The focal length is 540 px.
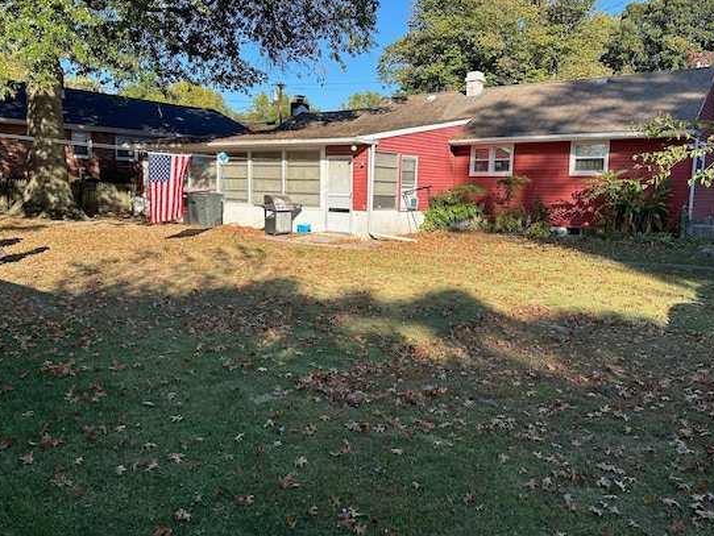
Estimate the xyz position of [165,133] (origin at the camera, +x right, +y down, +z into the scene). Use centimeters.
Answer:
(-925, -649, 2603)

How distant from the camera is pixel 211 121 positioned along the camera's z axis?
2982 cm

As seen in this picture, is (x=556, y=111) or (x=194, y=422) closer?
(x=194, y=422)

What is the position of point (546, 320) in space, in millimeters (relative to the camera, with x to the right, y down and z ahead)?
(2739, 763, 7927)

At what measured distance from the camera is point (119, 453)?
385 cm

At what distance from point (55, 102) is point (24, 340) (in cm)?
1451

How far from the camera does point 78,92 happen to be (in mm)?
26384

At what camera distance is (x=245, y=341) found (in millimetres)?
6551

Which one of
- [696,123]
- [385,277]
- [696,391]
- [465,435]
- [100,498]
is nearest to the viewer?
[100,498]

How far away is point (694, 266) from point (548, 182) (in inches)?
244

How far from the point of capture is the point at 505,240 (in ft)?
51.9

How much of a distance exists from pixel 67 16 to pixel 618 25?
111ft

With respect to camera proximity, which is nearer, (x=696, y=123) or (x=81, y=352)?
(x=81, y=352)

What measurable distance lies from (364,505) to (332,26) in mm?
16303

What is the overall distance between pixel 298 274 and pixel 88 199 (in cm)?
1521

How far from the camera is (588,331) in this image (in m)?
7.47

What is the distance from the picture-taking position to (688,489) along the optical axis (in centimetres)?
365

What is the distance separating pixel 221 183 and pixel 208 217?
1781 millimetres

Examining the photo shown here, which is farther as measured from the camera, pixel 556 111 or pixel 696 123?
pixel 556 111

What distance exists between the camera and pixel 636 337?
283 inches

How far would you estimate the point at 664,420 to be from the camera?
475 centimetres

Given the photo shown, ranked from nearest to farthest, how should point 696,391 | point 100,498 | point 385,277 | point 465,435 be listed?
point 100,498, point 465,435, point 696,391, point 385,277

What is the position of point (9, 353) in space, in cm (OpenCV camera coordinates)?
(-368, 91, 572)
